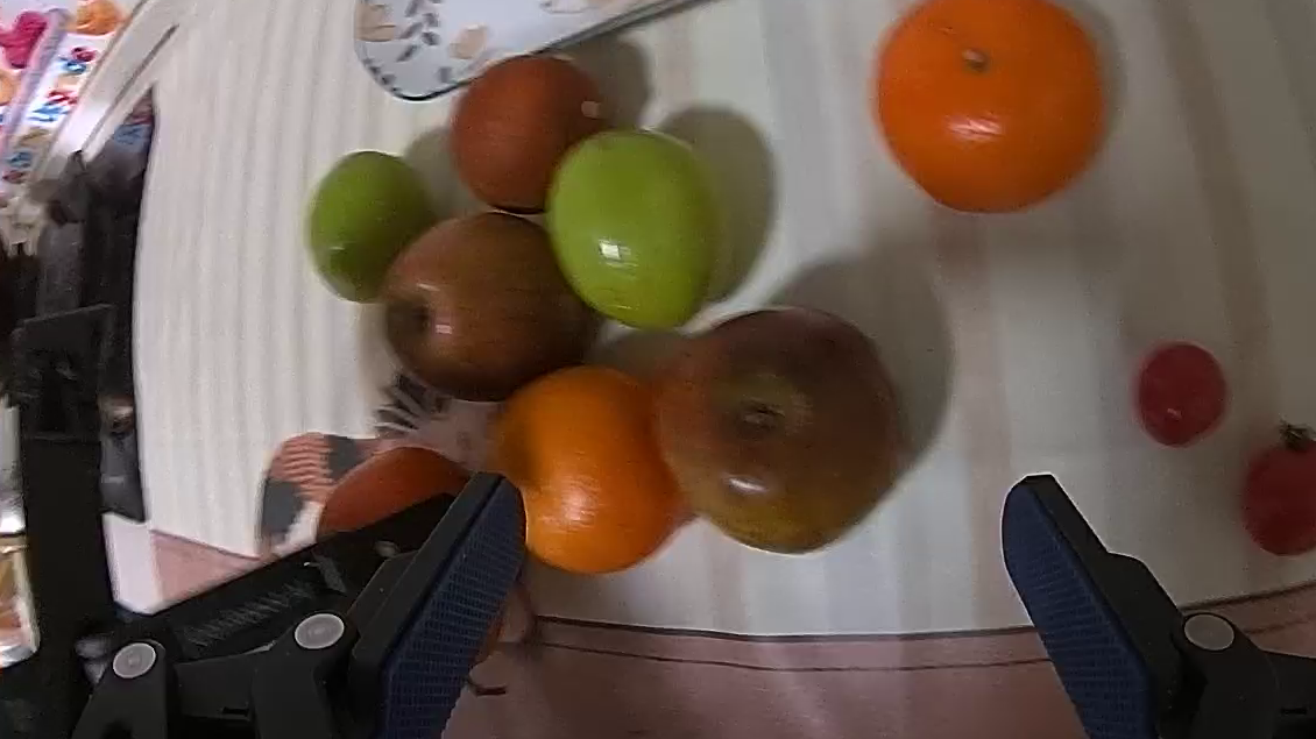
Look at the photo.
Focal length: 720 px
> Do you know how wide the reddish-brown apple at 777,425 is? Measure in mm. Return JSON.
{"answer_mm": 59}
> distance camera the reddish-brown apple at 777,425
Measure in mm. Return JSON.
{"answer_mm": 162}
